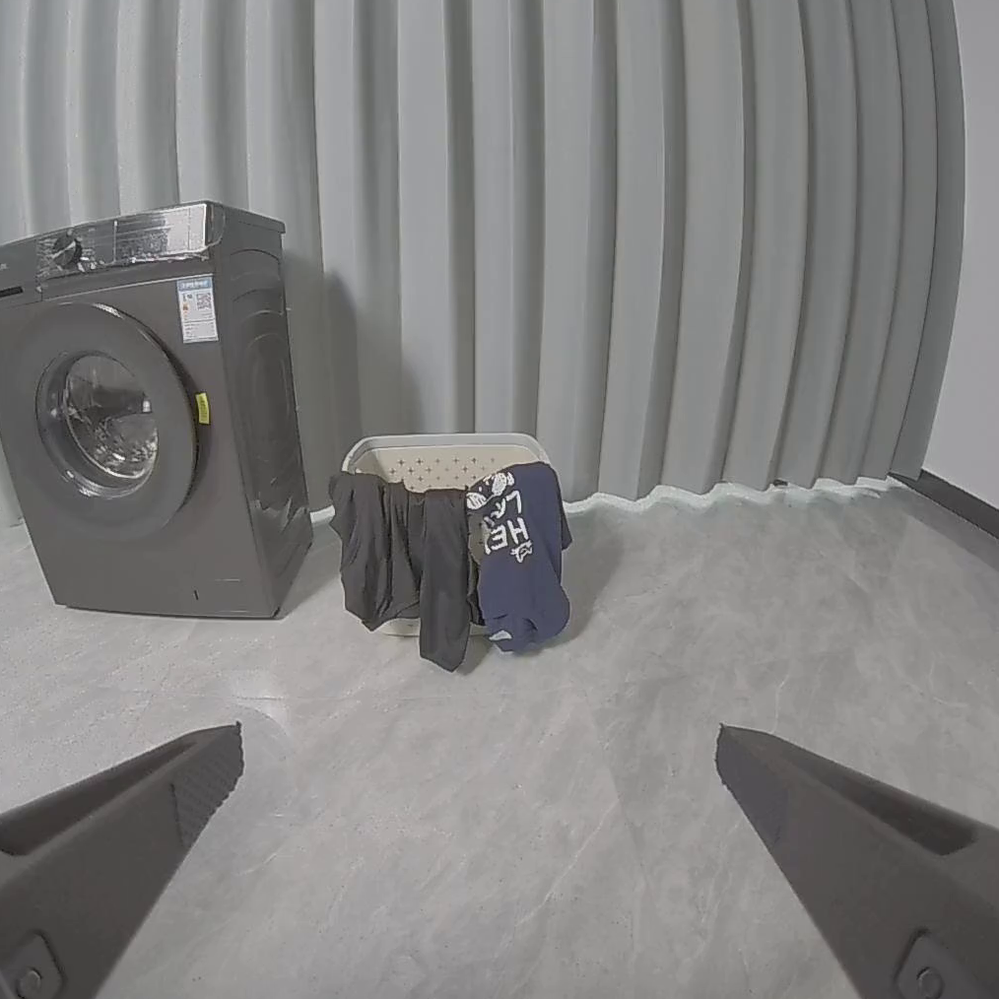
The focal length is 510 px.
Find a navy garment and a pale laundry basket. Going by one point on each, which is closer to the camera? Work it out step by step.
Navy garment: pixel (515, 504), depth ≈ 84.9 cm
Pale laundry basket: pixel (431, 462), depth ≈ 111.6 cm
Depths: 84.9 < 111.6
Closer to the camera: navy garment
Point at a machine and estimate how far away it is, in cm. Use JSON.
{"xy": [135, 342], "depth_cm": 77.2}
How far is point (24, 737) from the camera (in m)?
0.68
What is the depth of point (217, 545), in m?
0.96
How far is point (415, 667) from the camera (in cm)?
92.2
